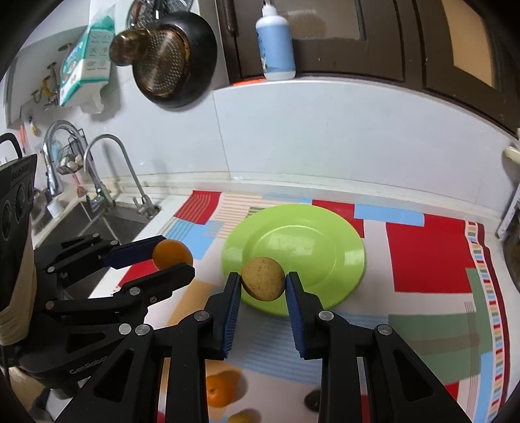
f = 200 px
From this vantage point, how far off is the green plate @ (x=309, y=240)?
~32.1cm
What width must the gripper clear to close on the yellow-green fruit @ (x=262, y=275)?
~2.5cm
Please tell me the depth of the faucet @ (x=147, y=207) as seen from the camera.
~45.6cm
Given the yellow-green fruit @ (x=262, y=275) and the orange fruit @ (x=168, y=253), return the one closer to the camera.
the yellow-green fruit
